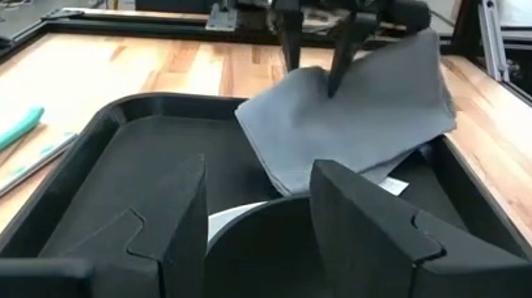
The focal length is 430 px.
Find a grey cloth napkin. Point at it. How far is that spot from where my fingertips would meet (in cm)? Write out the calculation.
Where the fingertips would meet: at (261, 173), depth: about 11.0 cm
Grey cloth napkin: at (349, 115), depth: about 40.6 cm
Ahead = object depth - fingertip depth = 40.6 - 11.0 = 29.6 cm
Right of the fingertips: about 11.2 cm
Down from the fingertips: about -0.4 cm
Straight-line distance = sqrt(ahead^2 + right^2 + down^2) = sqrt(29.6^2 + 11.2^2 + (-0.4)^2) = 31.7 cm
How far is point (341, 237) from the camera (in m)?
0.08
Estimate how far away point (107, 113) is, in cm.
45.4
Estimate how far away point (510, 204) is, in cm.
38.7
